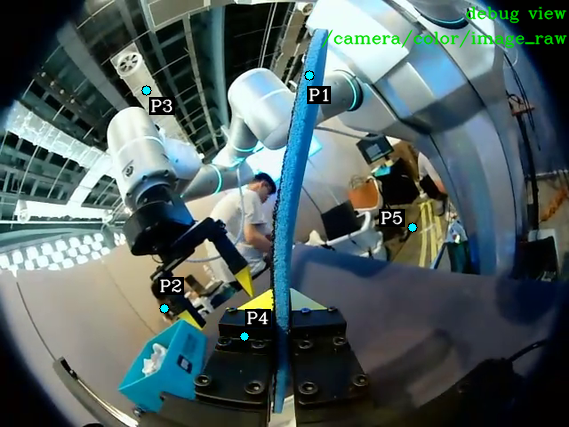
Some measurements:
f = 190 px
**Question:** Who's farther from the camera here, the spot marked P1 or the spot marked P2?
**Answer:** the spot marked P2

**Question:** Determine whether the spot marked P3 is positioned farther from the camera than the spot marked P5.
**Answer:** yes

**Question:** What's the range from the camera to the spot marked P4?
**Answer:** 0.07 m

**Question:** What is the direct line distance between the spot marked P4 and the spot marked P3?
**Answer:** 4.95 m

